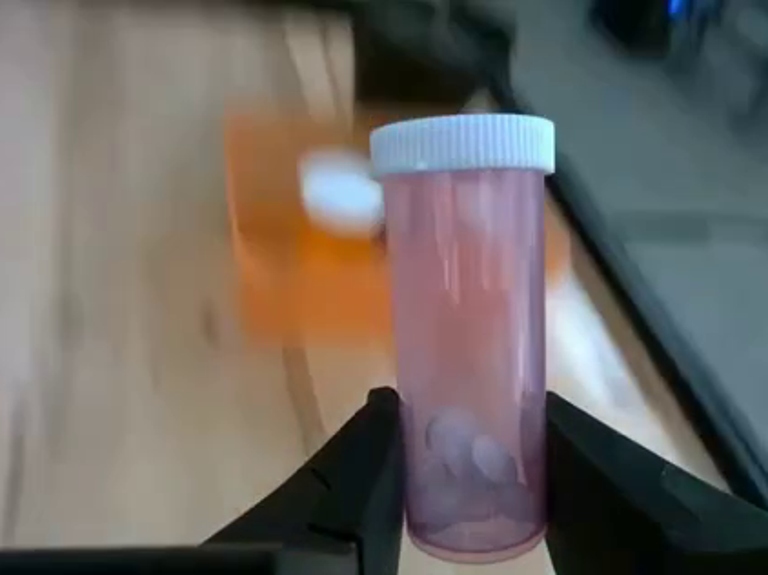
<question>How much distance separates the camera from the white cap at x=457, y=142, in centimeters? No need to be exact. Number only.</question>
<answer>8</answer>
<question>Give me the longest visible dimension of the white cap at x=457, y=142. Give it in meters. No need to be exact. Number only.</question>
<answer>0.03</answer>
